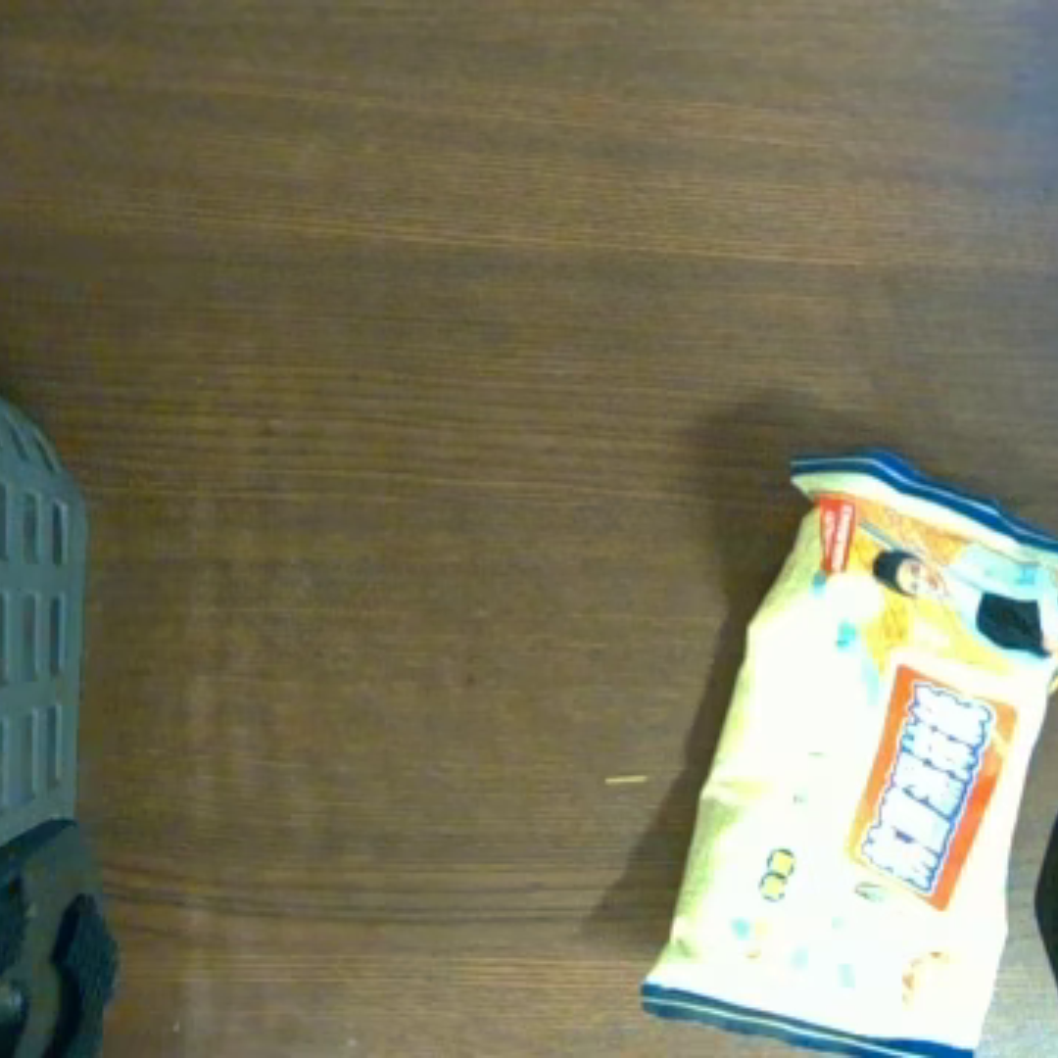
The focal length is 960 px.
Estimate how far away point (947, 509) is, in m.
0.35
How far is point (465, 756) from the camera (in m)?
0.37
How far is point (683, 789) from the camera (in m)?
0.38
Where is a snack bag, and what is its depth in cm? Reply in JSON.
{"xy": [936, 612], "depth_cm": 33.8}
